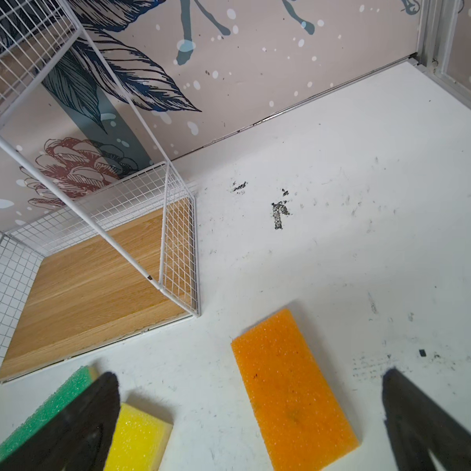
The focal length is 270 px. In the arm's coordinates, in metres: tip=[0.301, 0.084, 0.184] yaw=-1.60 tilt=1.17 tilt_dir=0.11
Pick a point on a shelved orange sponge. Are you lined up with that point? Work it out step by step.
Shelved orange sponge: at (307, 432)
Going straight down, the gripper lands at: (309, 425)
Gap right in the picture ≈ -0.003 m
Gap up in the picture ≈ -0.005 m
Picture right, in the arm's axes = (cos(yaw), sin(yaw)) = (cos(-1.60), sin(-1.60)) = (-0.029, -1.000)
Picture up, in the arm's axes = (-sin(yaw), cos(yaw)) = (1.000, -0.029)
Move = gap right × picture right + gap up × picture up = -0.003 × (-0.029, -1.000) + (-0.005) × (1.000, -0.029) = (-0.005, 0.003) m
Target = tip + move = (0.301, 0.084) + (-0.005, 0.003) = (0.296, 0.087) m
Length of the move = √((-0.005)² + 0.003²) = 0.006 m
Lined up (within 0.02 m)? 0.006 < 0.02, so yes
